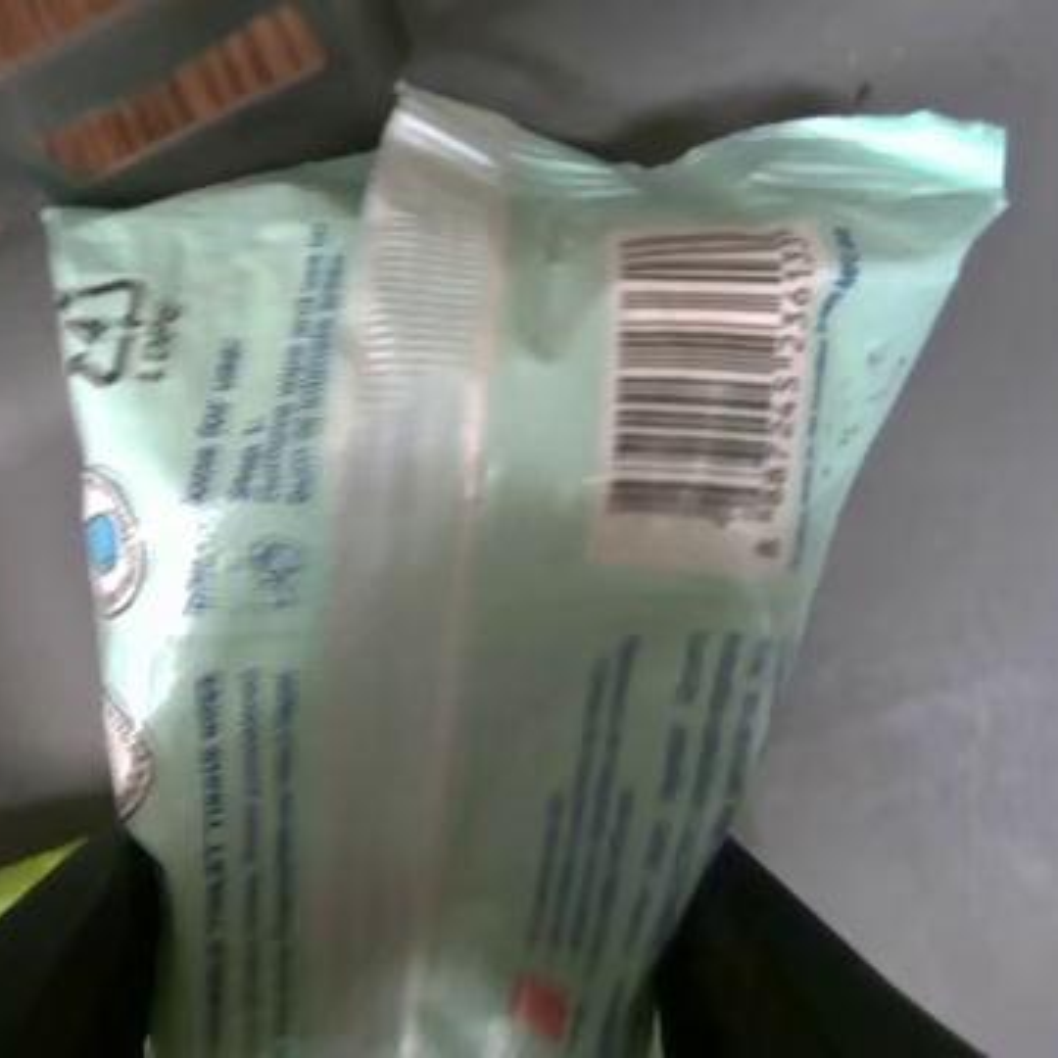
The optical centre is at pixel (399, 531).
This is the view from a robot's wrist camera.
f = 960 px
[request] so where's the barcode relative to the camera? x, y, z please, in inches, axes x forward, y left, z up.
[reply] 2.9, -1.0, 0.8
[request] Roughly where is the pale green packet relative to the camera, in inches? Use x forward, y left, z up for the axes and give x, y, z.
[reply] 2.9, -0.2, 0.1
